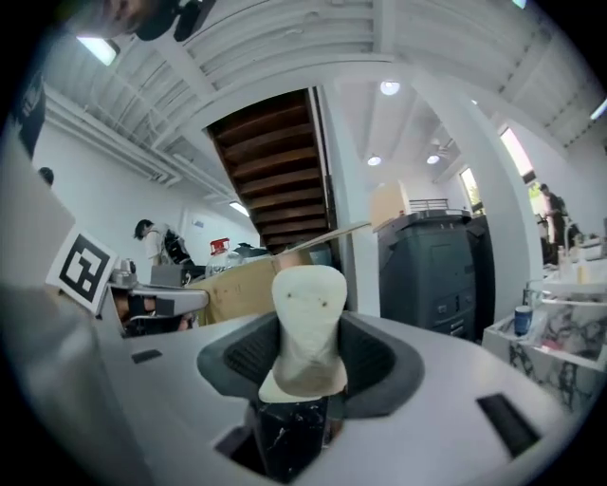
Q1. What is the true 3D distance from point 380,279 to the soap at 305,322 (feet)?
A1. 2.8

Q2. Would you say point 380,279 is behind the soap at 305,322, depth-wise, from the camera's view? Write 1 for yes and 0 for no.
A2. 1

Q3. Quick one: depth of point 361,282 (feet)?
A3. 1.9

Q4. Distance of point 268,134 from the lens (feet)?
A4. 4.8

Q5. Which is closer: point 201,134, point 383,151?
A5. point 201,134

